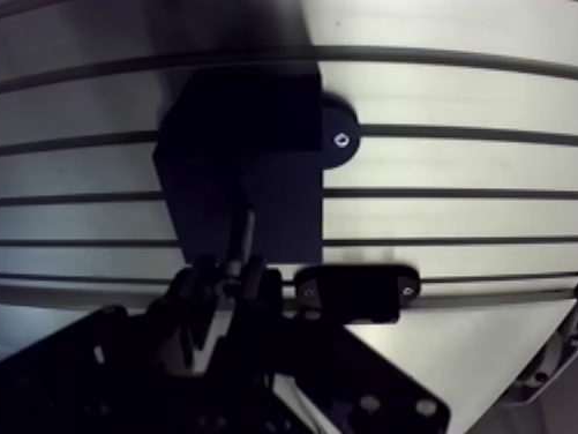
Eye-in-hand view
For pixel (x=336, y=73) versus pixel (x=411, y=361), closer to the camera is pixel (x=336, y=73).
